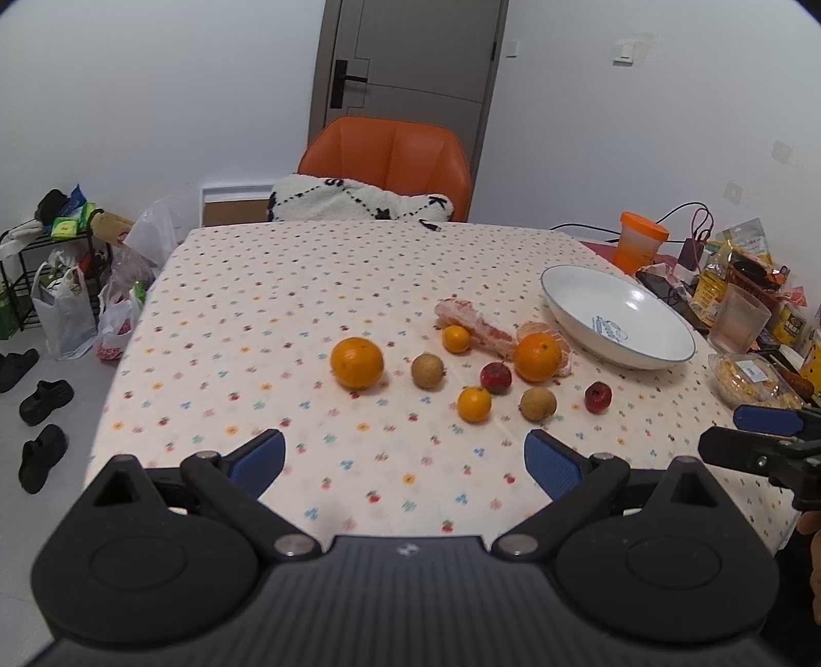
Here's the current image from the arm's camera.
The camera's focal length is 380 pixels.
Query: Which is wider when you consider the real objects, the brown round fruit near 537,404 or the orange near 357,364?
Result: The orange
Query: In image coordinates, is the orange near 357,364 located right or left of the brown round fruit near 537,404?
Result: Left
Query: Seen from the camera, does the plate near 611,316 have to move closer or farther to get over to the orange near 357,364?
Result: Closer
